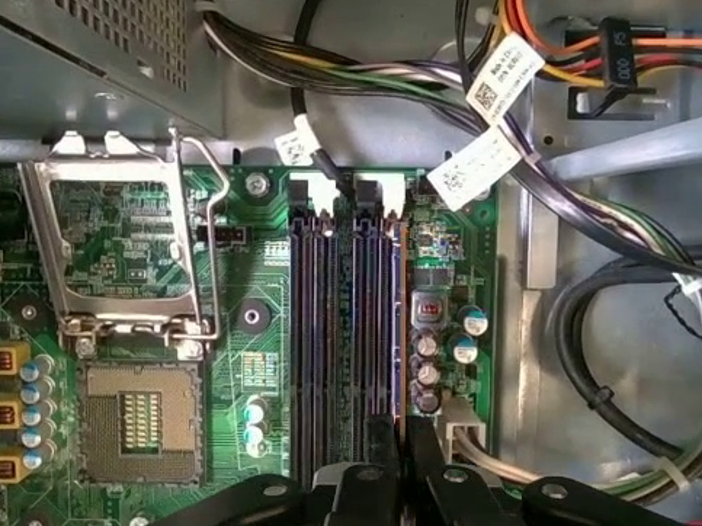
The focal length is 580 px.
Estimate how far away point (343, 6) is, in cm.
19.4
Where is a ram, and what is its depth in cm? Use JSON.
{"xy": [398, 323], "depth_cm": 18.4}
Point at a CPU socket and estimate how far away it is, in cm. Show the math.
Location: (138, 416)
Edge pixels: (82, 423), (199, 423)
Apparent size = 199 - 82 = 117 px
Real size ~ 4.0 cm
Depth = focal length * real size / apparent size = 580 * 4.0 / 117 = 19.8 cm
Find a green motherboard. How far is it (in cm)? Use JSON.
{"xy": [259, 339], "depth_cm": 19.2}
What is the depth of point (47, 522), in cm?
19.7
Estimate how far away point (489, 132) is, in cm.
15.7
